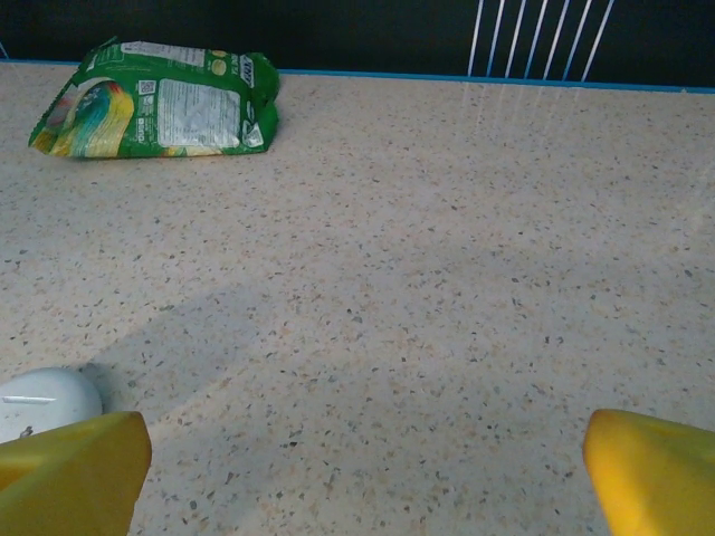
How long do you think the green packet is (millimetres)? Roughly is fine.
Answer:
159 millimeters.
In terms of distance to the camera, which is greater: the white case or the green packet?
Answer:
The green packet.
